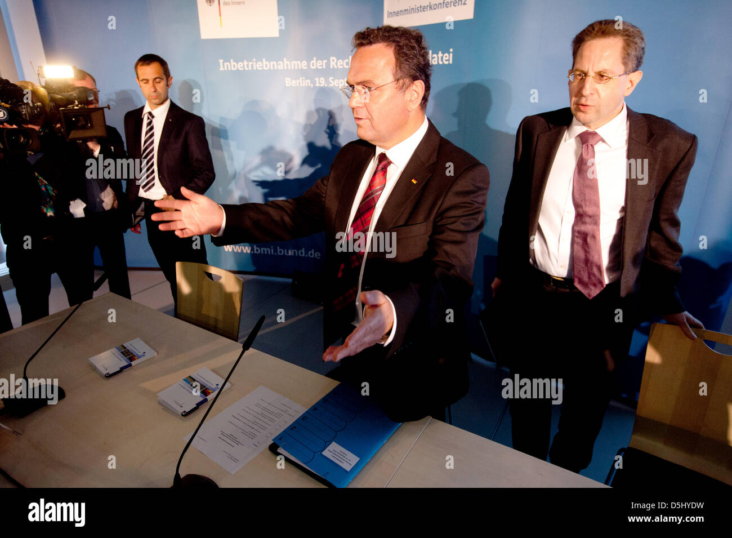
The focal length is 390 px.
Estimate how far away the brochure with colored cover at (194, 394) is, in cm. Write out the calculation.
Edge pixels: (166, 408), (221, 377)
Physical size ~ 23.0 cm
Size in the image = sqrt((221 - 166)**2 + (408 - 377)**2) = 63 px
Depth = focal length * physical size / size in the image = 390 * 23.0 / 63 = 142.4 cm
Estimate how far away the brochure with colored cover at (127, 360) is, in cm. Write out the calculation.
Edge pixels: (94, 369), (148, 345)
Physical size ~ 24.4 cm
Size in the image = sqrt((148 - 94)**2 + (369 - 345)**2) = 59 px
Depth = focal length * physical size / size in the image = 390 * 24.4 / 59 = 161.3 cm
